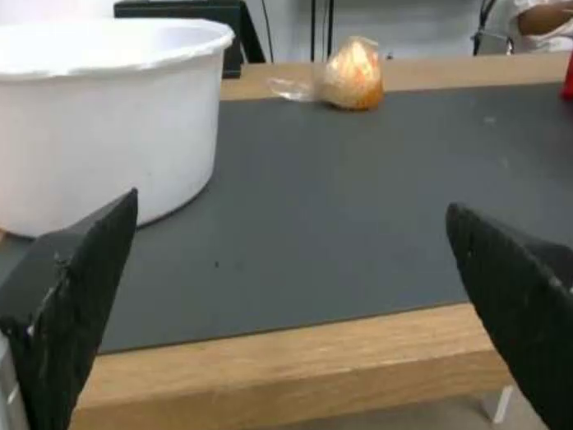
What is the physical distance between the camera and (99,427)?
0.572ft

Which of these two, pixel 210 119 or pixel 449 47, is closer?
pixel 210 119

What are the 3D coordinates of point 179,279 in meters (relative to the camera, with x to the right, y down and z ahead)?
(-0.064, 0.029, 0.233)

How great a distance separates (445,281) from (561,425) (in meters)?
0.161

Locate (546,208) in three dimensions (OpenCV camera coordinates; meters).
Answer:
(0.198, -0.004, 0.316)

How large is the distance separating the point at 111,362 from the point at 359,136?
32.1 centimetres

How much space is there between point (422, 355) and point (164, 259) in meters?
0.156

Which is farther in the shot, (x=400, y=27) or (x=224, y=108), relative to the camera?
(x=400, y=27)

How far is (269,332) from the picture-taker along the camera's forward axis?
20.5cm

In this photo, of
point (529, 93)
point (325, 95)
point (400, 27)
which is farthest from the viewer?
point (400, 27)

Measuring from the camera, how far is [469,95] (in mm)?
588

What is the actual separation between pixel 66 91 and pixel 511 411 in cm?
137.8

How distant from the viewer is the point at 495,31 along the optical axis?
2170 millimetres

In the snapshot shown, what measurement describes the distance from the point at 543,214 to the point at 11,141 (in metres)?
0.365

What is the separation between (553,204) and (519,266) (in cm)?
27.3

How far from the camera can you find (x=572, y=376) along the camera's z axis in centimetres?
8.1

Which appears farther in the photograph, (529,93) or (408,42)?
(408,42)

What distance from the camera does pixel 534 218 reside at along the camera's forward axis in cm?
30.4

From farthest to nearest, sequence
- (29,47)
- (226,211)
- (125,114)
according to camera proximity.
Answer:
(29,47)
(226,211)
(125,114)

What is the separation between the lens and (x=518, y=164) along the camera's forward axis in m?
0.386

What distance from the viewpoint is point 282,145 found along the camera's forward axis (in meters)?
0.410

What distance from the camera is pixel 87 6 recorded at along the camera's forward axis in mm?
702

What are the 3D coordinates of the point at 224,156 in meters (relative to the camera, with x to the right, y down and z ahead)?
(-0.061, -0.043, 0.386)
